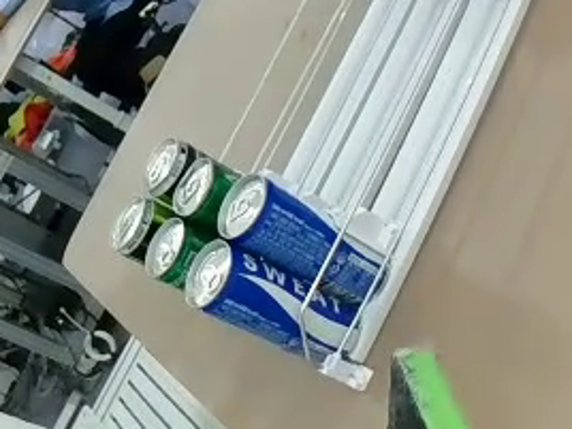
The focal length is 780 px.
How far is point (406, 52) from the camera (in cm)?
71.4
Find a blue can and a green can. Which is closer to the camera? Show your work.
Blue can: at (233, 287), depth ≈ 53.2 cm
Green can: at (176, 244), depth ≈ 60.3 cm
Compare the depths: 53.2 < 60.3
Closer to the camera: blue can
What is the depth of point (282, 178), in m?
0.744
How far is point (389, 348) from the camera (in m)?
0.568
